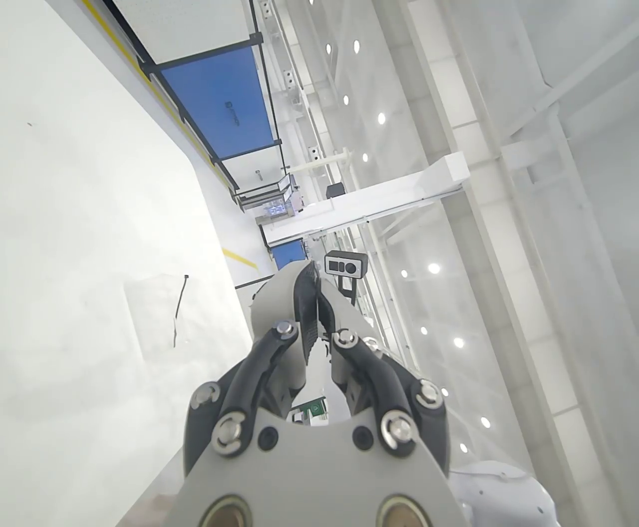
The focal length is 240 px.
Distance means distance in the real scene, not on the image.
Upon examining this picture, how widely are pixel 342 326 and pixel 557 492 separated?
4669 millimetres

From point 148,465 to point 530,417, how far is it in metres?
4.179

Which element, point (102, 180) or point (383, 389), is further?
point (102, 180)

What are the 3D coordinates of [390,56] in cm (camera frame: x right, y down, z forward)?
(108.7, -321.5, 320.9)

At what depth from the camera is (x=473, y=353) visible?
3369 mm

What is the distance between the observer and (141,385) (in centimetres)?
24.2

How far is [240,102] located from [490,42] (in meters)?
2.653

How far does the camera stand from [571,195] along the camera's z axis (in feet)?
6.677

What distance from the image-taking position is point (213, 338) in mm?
444

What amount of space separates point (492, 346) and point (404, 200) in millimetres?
2300

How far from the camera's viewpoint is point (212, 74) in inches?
82.00

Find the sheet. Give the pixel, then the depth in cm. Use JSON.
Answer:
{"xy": [150, 320], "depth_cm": 28.9}

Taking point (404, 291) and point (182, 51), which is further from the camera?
point (404, 291)

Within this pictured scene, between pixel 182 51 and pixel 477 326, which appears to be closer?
pixel 182 51

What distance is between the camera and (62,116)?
24.1 cm

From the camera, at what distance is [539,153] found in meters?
2.186

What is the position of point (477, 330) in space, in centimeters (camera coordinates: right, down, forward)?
(229.9, 72.7, 320.2)

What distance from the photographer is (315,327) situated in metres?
0.121
